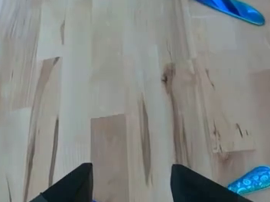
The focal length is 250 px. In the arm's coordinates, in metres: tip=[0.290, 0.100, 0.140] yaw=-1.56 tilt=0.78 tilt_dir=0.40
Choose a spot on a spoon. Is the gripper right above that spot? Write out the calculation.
Spoon: at (253, 179)
Going straight down, the gripper lands at: (176, 199)
Error right in the image ≈ 0.070 m
Error up in the image ≈ 0.015 m
Image right, in the arm's axes = (cos(yaw), sin(yaw)) = (cos(-1.56), sin(-1.56)) = (0.011, -1.000)
Image up, in the arm's axes = (-sin(yaw), cos(yaw)) = (1.000, 0.011)
Move = error right × image right + error up × image up = 0.070 × (0.011, -1.000) + 0.015 × (1.000, 0.011) = (0.016, -0.070) m
Target = tip + move = (0.290, 0.100) + (0.016, -0.070) = (0.306, 0.030) m
Length of the move = √(0.016² + (-0.070)²) = 0.072 m
Lined up (within 0.02 m)? 0.072 ≥ 0.02, so no
